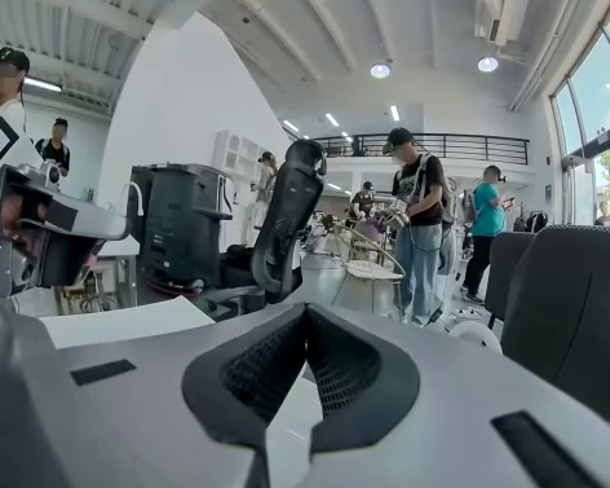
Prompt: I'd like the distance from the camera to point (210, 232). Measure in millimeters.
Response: 902 mm

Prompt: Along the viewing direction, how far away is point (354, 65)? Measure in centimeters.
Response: 449.0 cm

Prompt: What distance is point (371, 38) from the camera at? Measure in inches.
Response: 132.8 in

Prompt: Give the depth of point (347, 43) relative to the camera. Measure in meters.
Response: 3.734 m

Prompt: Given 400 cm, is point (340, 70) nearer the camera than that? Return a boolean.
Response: False

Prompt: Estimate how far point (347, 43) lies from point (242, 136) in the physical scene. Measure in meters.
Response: 4.622 m

